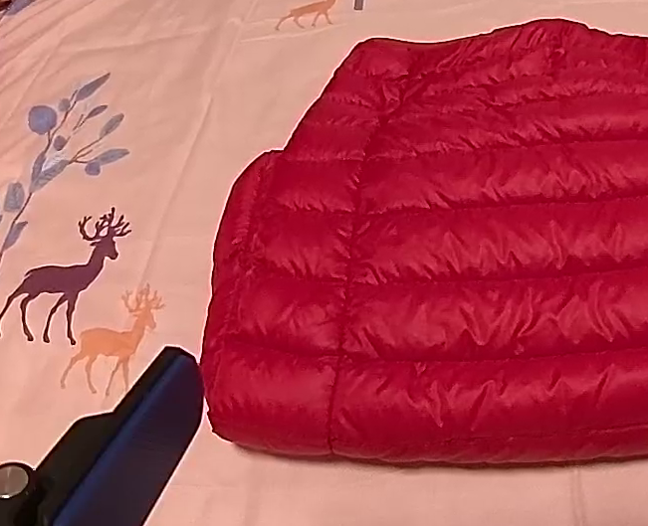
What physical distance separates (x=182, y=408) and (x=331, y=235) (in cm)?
18.4

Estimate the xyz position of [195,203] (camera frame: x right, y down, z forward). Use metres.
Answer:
(-0.088, -0.038, 0.413)

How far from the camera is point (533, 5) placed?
1.579 ft

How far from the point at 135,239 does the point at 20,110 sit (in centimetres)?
27.2

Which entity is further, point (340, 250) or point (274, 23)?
point (274, 23)

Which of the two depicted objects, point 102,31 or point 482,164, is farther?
point 102,31

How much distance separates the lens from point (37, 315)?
1.245 ft

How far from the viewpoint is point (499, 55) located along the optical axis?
1.089ft

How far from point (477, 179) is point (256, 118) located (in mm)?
236

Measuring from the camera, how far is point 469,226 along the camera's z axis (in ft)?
0.849

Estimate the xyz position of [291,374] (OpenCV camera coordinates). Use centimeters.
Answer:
(-1.5, 4.7, 25.9)

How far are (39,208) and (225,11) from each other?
0.909ft

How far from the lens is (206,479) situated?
28.7cm

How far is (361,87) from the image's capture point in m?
0.372

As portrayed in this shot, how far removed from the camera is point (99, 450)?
0.086 m

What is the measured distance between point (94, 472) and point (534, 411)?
0.184m

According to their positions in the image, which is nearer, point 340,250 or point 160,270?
point 340,250

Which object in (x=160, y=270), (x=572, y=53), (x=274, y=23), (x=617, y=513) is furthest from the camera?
(x=274, y=23)

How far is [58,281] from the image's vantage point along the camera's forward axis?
15.50 inches

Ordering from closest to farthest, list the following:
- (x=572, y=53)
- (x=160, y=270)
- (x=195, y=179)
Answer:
(x=572, y=53)
(x=160, y=270)
(x=195, y=179)

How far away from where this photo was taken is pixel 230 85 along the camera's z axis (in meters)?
0.495

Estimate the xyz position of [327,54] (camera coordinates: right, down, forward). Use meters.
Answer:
(0.000, -0.173, 0.493)

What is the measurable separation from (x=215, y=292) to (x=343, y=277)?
0.254 ft
